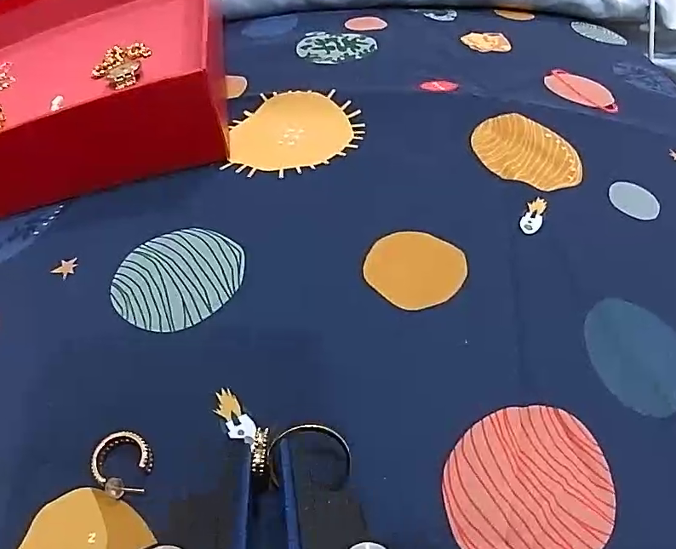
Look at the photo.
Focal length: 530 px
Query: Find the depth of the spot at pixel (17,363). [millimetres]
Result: The spot at pixel (17,363) is at a depth of 156 mm.
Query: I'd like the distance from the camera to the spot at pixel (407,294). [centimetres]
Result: In camera coordinates, the spot at pixel (407,294) has a depth of 16.5 cm.
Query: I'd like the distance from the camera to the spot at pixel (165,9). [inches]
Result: From where the picture was taken, the spot at pixel (165,9) is about 13.5 in away.
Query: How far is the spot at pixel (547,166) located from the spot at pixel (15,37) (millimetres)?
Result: The estimated distance from the spot at pixel (15,37) to the spot at pixel (547,166) is 413 mm.
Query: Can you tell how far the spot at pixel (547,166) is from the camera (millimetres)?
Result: The spot at pixel (547,166) is at a depth of 212 mm.
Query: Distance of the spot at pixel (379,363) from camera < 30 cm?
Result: Yes.
